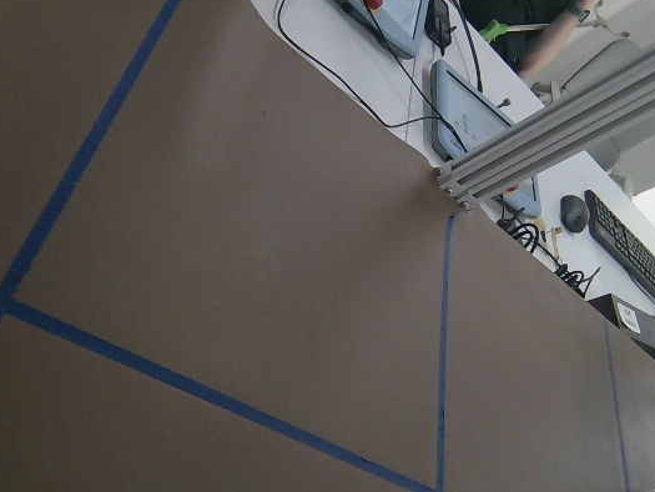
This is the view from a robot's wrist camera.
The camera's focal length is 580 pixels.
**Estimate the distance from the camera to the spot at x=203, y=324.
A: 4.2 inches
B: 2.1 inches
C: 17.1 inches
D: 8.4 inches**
C

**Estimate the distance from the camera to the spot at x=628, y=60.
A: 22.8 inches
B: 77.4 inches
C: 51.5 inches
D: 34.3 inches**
A

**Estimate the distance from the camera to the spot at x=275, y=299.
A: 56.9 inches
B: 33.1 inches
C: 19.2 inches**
C

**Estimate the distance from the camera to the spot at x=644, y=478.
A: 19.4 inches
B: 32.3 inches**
B

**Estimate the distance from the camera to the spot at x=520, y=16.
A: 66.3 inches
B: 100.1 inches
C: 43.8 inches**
A

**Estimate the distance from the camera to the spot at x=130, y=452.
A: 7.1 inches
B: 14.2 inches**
B

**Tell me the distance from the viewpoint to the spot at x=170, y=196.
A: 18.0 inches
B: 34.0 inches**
A

